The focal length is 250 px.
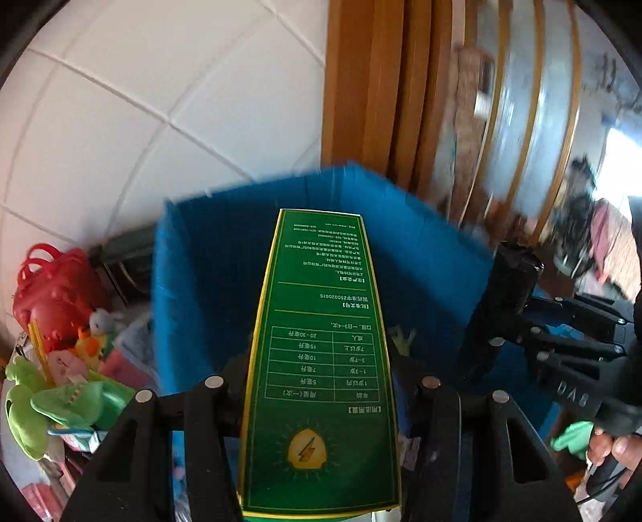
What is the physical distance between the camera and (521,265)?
0.113 meters

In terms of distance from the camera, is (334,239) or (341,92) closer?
(334,239)

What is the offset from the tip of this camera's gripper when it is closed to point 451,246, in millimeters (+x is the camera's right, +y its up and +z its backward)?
(199, 72, -205)

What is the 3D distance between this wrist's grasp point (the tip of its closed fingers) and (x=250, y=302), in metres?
0.477

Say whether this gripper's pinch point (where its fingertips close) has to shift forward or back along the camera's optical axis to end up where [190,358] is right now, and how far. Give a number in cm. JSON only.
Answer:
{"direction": "forward", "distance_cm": 5.5}

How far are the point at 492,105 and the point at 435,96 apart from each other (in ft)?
1.424

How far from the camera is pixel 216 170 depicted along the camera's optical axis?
598 millimetres

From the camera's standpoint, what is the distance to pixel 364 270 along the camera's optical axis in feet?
0.398

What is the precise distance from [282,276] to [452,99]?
1.087 m

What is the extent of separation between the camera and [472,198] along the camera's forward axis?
43.87 inches

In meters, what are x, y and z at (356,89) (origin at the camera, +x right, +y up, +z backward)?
(0.102, 0.506, -0.550)

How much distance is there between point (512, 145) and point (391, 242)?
1086 mm

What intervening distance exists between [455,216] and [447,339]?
2.959 feet

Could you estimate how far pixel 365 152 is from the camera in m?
0.694

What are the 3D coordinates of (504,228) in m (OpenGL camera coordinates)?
(0.987, 0.227, -1.042)

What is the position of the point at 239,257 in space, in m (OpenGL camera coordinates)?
(-0.170, 0.028, -0.504)

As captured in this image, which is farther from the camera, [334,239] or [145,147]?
[145,147]

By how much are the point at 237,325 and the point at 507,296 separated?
1.677ft

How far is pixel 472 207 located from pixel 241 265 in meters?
1.262

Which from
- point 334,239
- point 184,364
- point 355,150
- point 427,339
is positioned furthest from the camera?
point 355,150

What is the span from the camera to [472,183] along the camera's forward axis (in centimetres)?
104.1

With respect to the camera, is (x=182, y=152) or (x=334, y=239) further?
(x=182, y=152)

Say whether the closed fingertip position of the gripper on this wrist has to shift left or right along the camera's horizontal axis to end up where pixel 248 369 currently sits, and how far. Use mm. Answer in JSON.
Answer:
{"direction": "left", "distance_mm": 27}

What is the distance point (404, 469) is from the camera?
0.884 feet

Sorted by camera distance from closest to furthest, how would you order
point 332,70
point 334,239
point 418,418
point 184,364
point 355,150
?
1. point 418,418
2. point 334,239
3. point 184,364
4. point 332,70
5. point 355,150

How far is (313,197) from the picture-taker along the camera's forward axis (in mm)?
516

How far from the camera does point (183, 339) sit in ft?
0.627
